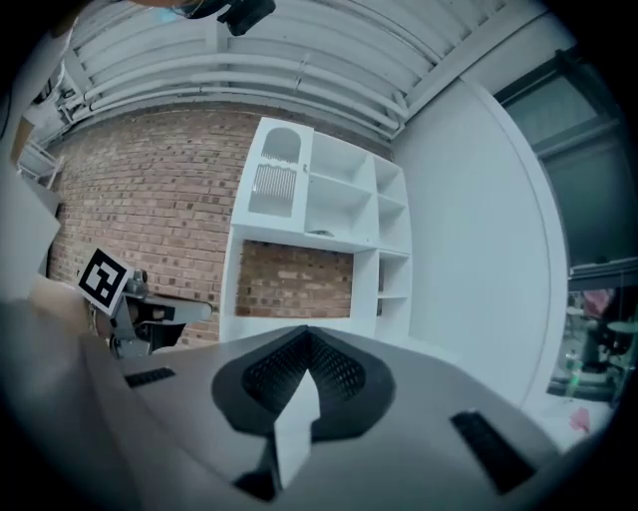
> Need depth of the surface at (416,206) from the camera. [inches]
The surface at (416,206) sits about 41.5 in away.
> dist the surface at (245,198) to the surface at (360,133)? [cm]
I'd say 140.9 cm.
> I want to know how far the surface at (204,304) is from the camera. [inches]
It's about 7.6 in away.
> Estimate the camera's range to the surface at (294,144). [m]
Its depth is about 0.675 m.
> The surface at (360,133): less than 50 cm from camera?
Nope.
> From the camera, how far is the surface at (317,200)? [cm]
That's 89.1 cm.
